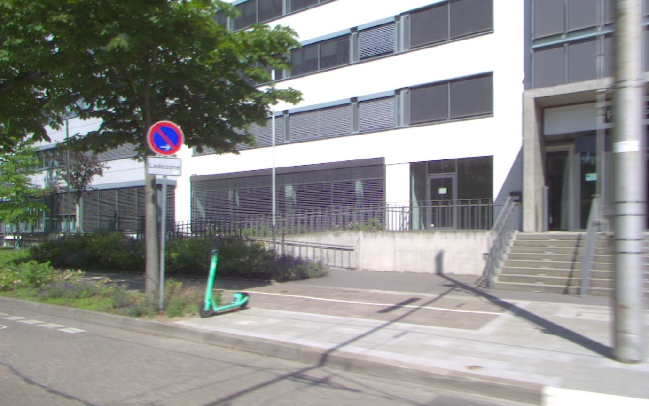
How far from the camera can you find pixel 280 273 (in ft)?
44.0

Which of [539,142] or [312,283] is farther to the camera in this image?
[539,142]

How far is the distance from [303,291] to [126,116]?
527cm

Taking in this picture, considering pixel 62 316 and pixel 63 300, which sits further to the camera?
pixel 63 300

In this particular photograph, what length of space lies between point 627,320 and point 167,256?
13.8m

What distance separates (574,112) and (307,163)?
17.8 m

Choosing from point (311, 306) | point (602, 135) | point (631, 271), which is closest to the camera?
point (311, 306)

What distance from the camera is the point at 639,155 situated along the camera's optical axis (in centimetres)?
1447

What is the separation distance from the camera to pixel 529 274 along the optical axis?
1067 cm

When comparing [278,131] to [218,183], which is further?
[218,183]

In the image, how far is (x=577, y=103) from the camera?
527 cm

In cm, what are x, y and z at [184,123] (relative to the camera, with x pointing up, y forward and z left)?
(171, 1069, 311)

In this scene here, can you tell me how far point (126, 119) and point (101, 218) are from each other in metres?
22.9

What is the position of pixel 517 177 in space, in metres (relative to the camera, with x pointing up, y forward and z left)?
(0.78, 14.24, -6.10)

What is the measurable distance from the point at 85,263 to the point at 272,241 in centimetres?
776

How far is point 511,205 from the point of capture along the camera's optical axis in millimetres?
14245

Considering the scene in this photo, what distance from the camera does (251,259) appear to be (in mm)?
14396

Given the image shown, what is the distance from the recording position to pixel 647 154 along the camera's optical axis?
1436 cm

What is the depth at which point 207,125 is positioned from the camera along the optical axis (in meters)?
10.2

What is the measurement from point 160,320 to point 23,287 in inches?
243

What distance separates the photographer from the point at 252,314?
828cm

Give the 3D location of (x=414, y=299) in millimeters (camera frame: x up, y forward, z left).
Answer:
(-1938, 9428, -1880)

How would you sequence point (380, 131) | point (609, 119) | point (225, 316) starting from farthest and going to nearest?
point (380, 131), point (609, 119), point (225, 316)
